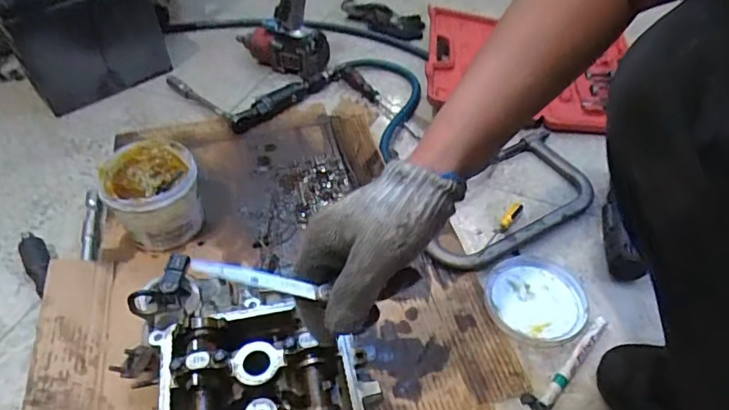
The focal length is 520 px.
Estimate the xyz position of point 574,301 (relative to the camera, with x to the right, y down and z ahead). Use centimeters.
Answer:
(26.4, 12.1, 65.4)

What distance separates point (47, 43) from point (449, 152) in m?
0.799

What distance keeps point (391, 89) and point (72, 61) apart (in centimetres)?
56.4

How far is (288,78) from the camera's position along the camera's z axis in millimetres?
1002

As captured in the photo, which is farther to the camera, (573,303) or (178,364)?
(573,303)

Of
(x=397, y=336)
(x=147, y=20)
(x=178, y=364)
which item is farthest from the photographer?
(x=147, y=20)

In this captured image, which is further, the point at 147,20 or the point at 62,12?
the point at 147,20

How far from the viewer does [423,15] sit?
120.9 cm

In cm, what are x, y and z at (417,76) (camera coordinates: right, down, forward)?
(10.2, -24.8, 100.6)

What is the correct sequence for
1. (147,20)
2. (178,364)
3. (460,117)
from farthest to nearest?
(147,20) → (178,364) → (460,117)

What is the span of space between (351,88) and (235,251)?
1.401 feet

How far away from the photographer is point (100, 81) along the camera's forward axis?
941 mm

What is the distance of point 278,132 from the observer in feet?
2.858

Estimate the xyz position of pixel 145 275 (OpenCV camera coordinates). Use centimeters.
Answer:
(-28.9, 9.3, 68.5)

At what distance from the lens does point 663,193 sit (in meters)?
0.347

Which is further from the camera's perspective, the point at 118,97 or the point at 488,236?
the point at 118,97

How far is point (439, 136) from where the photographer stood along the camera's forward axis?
37.0cm

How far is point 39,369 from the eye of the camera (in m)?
0.573

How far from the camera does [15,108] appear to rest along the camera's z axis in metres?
0.914

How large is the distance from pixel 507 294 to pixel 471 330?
7.1 centimetres

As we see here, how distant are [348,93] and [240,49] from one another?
23.5cm

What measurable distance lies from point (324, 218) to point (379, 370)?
29.2 cm

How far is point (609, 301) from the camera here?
2.141 feet
